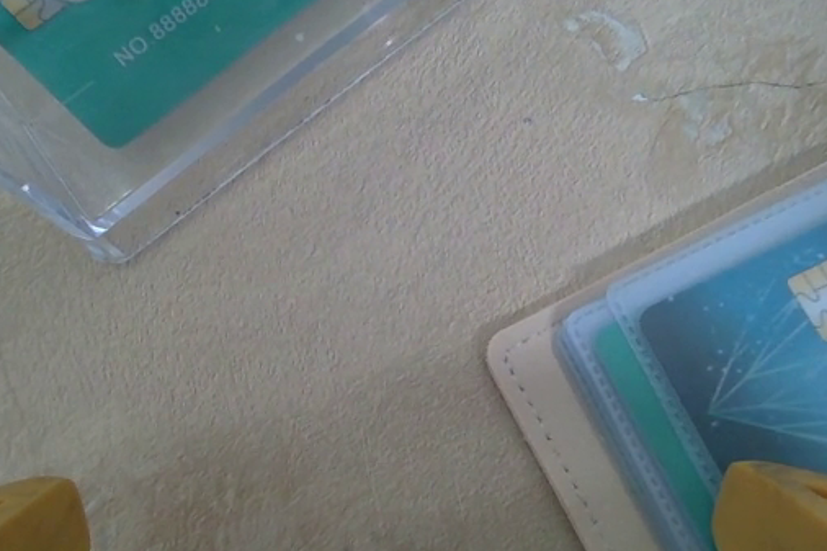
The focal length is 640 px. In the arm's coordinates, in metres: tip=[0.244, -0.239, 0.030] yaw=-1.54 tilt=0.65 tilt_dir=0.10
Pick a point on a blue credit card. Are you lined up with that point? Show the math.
Blue credit card: pixel (785, 355)
Where the gripper would land if it went straight down: (399, 482)
Error right in the image ≈ 0.059 m
Error up in the image ≈ 0.021 m
Image right, in the arm's axes = (cos(yaw), sin(yaw)) = (cos(-1.54), sin(-1.54)) = (0.031, -1.000)
Image up, in the arm's axes = (-sin(yaw), cos(yaw)) = (1.000, 0.031)
Move = error right * image right + error up * image up = 0.059 * (0.031, -1.000) + 0.021 * (1.000, 0.031) = (0.023, -0.058) m
New position = tip + move = (0.244, -0.239) + (0.023, -0.058) = (0.267, -0.297) m
Distance to move = sqrt(0.023^2 + (-0.058)^2) = 0.062 m
Lined up (within 0.02 m)? 0.062 >= 0.02, so no
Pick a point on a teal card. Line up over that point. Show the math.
Teal card: pixel (121, 56)
Where the gripper would land if it went straight down: (399, 482)
Error right in the image ≈ -0.045 m
Error up in the image ≈ 0.069 m
Image right, in the arm's axes = (cos(yaw), sin(yaw)) = (cos(-1.54), sin(-1.54)) = (0.031, -1.000)
Image up, in the arm's axes = (-sin(yaw), cos(yaw)) = (1.000, 0.031)
Move = error right * image right + error up * image up = -0.045 * (0.031, -1.000) + 0.069 * (1.000, 0.031) = (0.068, 0.047) m
New position = tip + move = (0.244, -0.239) + (0.068, 0.047) = (0.312, -0.192) m
Distance to move = sqrt(0.068^2 + 0.047^2) = 0.083 m
Lined up to begin with (within 0.02 m)? 0.083 >= 0.02, so no
